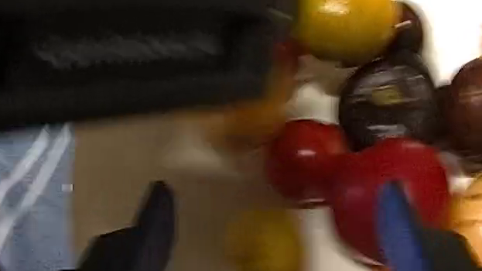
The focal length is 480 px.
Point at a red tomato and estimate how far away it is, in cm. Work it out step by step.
Position in the image: (300, 160)
Opposite edges: (285, 197), (320, 121)
Apparent size = sqrt((320 - 285)**2 + (197 - 121)**2) = 84 px
Real size ~ 3.0 cm
Depth = focal length * real size / apparent size = 480 * 3.0 / 84 = 17.1 cm
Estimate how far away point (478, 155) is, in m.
0.154
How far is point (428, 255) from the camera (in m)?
0.087
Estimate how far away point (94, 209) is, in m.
0.161
